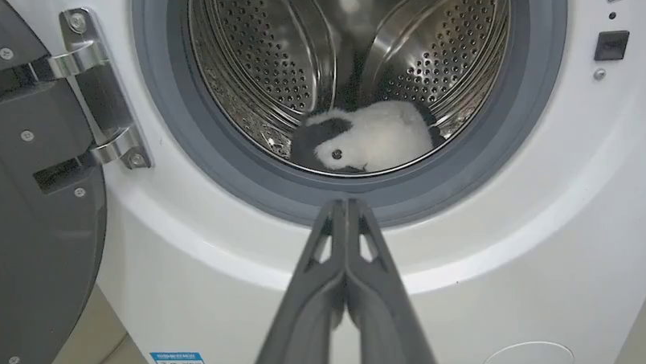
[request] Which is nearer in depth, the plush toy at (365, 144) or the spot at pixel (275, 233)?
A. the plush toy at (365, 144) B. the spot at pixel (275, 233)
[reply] B
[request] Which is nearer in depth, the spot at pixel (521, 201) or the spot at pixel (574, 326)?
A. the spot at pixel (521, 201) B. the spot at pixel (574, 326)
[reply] A
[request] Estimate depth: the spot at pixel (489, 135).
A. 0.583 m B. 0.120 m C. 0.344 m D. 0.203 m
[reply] C
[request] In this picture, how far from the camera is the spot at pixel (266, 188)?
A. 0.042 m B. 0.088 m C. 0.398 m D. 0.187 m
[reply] C
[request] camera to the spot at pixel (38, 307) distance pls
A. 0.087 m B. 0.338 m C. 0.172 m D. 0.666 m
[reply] B
